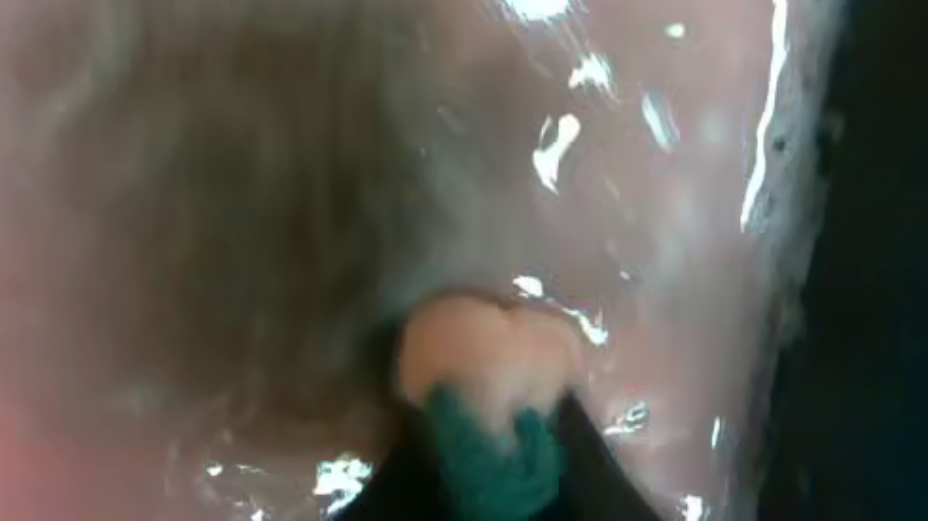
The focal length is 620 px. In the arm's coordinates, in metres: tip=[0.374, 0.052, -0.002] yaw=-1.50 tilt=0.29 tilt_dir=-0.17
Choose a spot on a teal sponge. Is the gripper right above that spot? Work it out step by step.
Teal sponge: at (483, 444)
Going straight down, the gripper lands at: (493, 399)
Gap right in the image ≈ -0.003 m
Gap up in the image ≈ 0.008 m (as if seen from straight overhead; perspective puts the point's pixel below the landing spot)
Image right, in the arm's axes = (cos(yaw), sin(yaw)) = (cos(-1.50), sin(-1.50)) = (0.071, -0.997)
Image up, in the arm's axes = (-sin(yaw), cos(yaw)) = (0.997, 0.071)
Move = gap right × image right + gap up × image up = -0.003 × (0.071, -0.997) + 0.008 × (0.997, 0.071) = (0.008, 0.004) m
Target = tip + move = (0.374, 0.052) + (0.008, 0.004) = (0.382, 0.056) m
Distance to move = √(0.008² + 0.004²) = 0.009 m
Lined up (within 0.02 m)? 0.009 < 0.02, so yes
